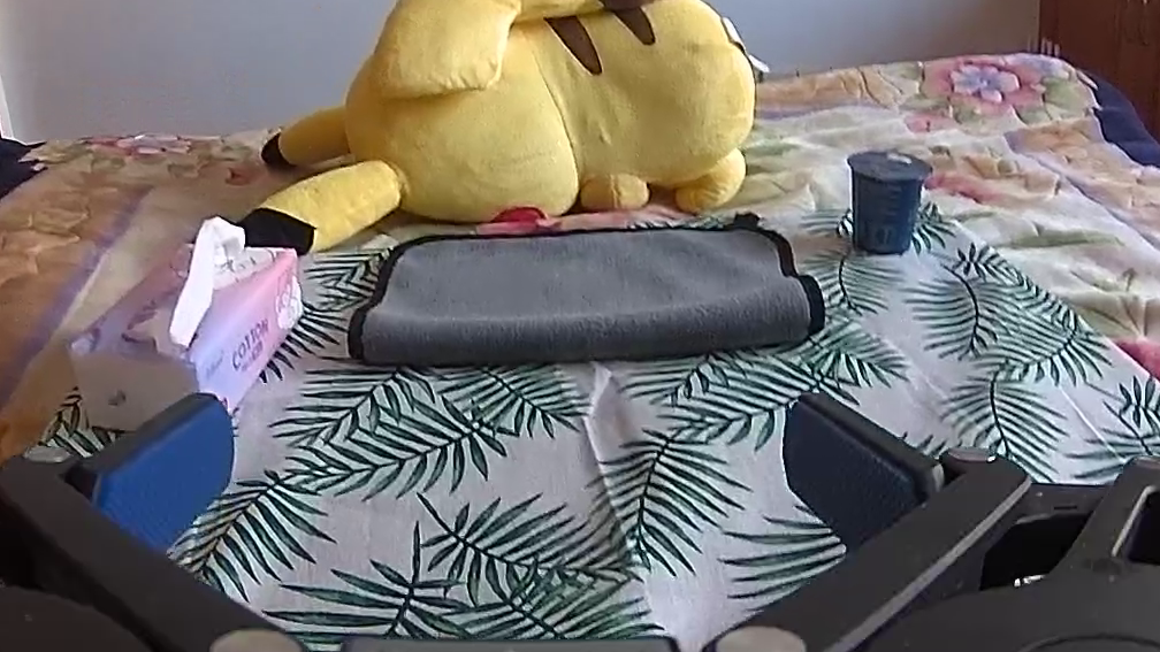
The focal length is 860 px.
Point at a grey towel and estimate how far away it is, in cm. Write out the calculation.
Pixel: (733, 312)
Opposite edges: (361, 308), (813, 282)
Size in pixels = √((813 − 361)² + (308 − 282)²) = 453 px
Real size ≈ 29.5 cm
Depth = focal length × real size ÷ size in pixels = 860 × 29.5 ÷ 453 = 56.0 cm
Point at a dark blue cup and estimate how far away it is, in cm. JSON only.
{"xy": [886, 182], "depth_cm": 60.8}
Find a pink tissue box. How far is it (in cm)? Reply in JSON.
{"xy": [132, 369], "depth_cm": 43.9}
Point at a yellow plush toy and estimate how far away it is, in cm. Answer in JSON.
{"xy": [554, 94], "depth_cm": 78.4}
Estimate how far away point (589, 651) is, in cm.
6.1
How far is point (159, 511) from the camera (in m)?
0.111
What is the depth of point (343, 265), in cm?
66.8
